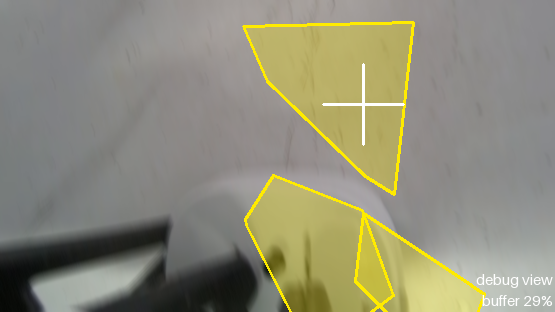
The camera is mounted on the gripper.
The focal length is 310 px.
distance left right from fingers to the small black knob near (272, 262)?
0.011m to the left
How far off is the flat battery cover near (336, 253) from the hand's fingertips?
0.018m
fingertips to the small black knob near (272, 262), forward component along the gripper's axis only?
0.011m
